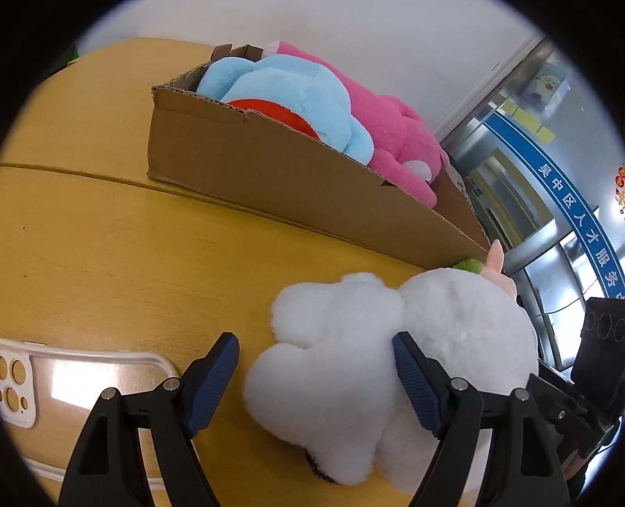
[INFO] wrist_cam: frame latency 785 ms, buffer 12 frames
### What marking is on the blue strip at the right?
It has white Chinese characters printed along it.

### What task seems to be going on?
The gripper seems to be picking up a soft toy, perhaps to put it in the box with the others.

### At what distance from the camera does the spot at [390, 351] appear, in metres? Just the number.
0.118

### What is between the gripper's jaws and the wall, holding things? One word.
Box

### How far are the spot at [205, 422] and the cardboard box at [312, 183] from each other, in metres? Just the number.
0.164

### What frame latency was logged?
The logged frame latency was 785 ms.

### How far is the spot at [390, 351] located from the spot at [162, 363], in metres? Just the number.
0.122

